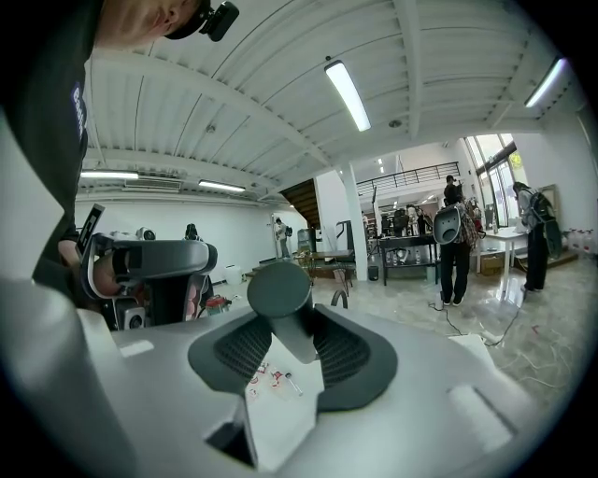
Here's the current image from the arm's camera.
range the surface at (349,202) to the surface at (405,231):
1.64 meters.
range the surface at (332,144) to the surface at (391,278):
3.07 meters.
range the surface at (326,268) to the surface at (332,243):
0.71 meters.
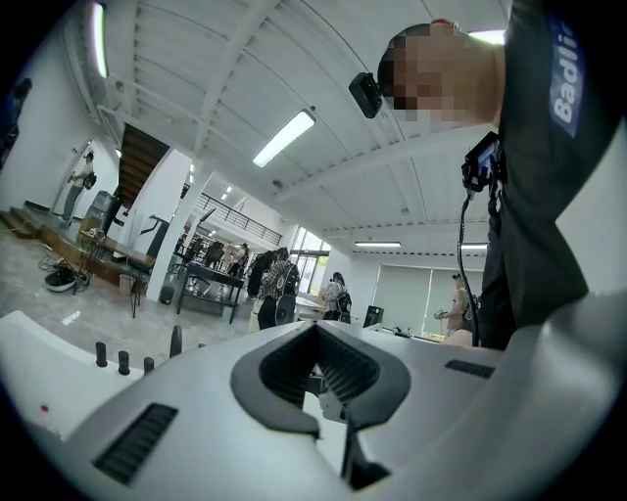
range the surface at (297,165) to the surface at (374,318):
4.37 meters.
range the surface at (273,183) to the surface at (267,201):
1.05 meters.
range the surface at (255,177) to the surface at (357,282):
4.51 meters.
